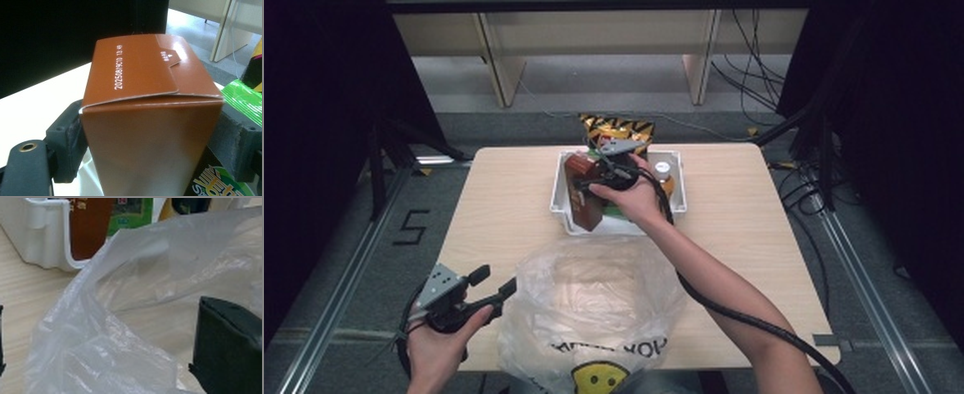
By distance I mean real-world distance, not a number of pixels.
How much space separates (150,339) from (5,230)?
0.200 meters

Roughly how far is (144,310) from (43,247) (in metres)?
0.110

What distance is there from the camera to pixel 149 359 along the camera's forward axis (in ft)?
0.627

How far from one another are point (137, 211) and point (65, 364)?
0.277 metres

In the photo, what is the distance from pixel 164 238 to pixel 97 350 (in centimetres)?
9.1

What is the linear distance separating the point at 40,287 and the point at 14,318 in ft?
0.160

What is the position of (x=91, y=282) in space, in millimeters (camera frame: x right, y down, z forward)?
(-24, -8, 195)

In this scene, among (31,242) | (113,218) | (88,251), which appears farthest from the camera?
(113,218)

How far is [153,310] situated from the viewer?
31.5cm

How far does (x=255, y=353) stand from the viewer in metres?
0.077

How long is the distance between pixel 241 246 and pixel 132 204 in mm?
137

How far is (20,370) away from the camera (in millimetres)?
230

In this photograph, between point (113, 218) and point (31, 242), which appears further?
point (113, 218)

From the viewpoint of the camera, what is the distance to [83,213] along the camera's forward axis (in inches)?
12.28

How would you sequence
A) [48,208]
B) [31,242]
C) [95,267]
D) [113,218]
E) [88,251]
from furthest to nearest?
[113,218], [88,251], [31,242], [48,208], [95,267]

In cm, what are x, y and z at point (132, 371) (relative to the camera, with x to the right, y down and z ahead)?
(0.0, 4.0, 17.7)

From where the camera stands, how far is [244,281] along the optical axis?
0.329 metres

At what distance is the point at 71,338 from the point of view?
0.171 metres

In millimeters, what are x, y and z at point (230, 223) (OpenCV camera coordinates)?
(74, -56, 271)

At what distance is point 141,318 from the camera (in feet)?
1.010

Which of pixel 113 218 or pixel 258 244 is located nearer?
pixel 258 244

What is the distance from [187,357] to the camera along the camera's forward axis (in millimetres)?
283
